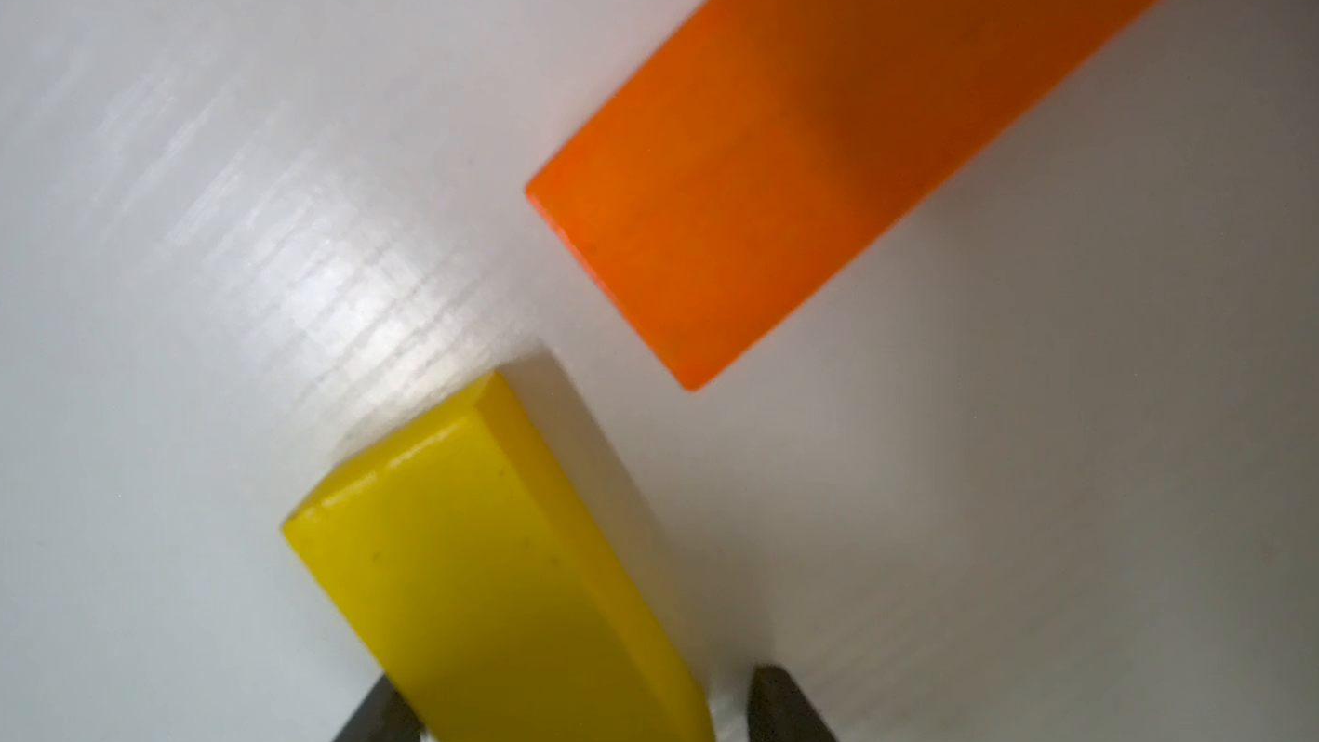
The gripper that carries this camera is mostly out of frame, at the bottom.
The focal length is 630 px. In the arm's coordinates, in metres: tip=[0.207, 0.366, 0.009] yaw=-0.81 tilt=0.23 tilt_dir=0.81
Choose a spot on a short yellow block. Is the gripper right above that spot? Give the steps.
Short yellow block: at (497, 611)
Where the gripper would land: (573, 718)
Error right in the picture ≈ -0.009 m
Error up in the picture ≈ 0.027 m
Picture right, in the arm's axes = (cos(yaw), sin(yaw)) = (cos(-0.81), sin(-0.81)) = (0.689, -0.724)
Picture up, in the arm's axes = (-sin(yaw), cos(yaw)) = (0.724, 0.689)
Move = error right × picture right + error up × picture up = -0.009 × (0.689, -0.724) + 0.027 × (0.724, 0.689) = (0.013, 0.025) m
Goal = tip + move = (0.207, 0.366) + (0.013, 0.025) = (0.220, 0.391) m
Distance to move = √(0.013² + 0.025²) = 0.028 m
Lined up (within 0.02 m)? 0.028 ≥ 0.02, so no
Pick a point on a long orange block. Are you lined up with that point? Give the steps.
Long orange block: at (913, 70)
Where the gripper would land: (573, 718)
Error right in the picture ≈ 0.034 m
Error up in the picture ≈ 0.084 m
Picture right, in the arm's axes = (cos(yaw), sin(yaw)) = (cos(-0.81), sin(-0.81)) = (0.689, -0.724)
Picture up, in the arm's axes = (-sin(yaw), cos(yaw)) = (0.724, 0.689)
Move = error right × picture right + error up × picture up = 0.034 × (0.689, -0.724) + 0.084 × (0.724, 0.689) = (0.084, 0.033) m
Goal = tip + move = (0.207, 0.366) + (0.084, 0.033) = (0.291, 0.399) m
Distance to move = √(0.084² + 0.033²) = 0.090 m
Lined up (within 0.02 m)? 0.090 ≥ 0.02, so no
